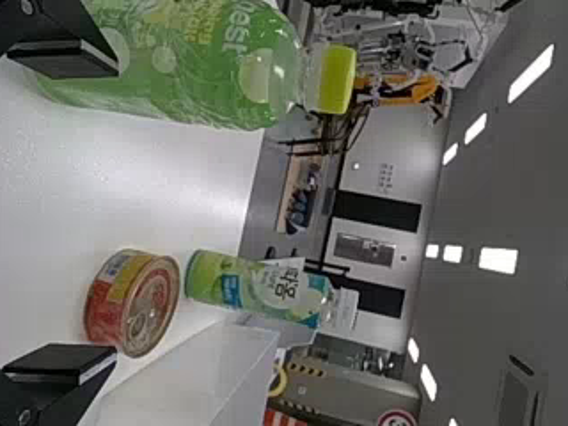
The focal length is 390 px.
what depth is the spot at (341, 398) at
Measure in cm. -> The spot at (341, 398) lies at roughly 771.5 centimetres from the camera.
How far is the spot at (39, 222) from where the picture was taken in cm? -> The camera's distance to the spot at (39, 222) comes out to 21.7 centimetres.
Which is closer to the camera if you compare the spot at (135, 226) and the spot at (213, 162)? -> Looking at the spot at (135, 226) and the spot at (213, 162), what sits nearer the lens is the spot at (135, 226).
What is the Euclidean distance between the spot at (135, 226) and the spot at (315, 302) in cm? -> The distance from the spot at (135, 226) to the spot at (315, 302) is 17.7 centimetres.
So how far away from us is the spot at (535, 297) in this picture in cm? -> Relative to the camera, the spot at (535, 297) sits at a depth of 362.5 centimetres.
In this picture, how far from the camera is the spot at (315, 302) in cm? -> The distance between the lens and the spot at (315, 302) is 37.0 centimetres.
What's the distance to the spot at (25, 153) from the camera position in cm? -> From the viewpoint of this photo, the spot at (25, 153) is 20.2 centimetres away.
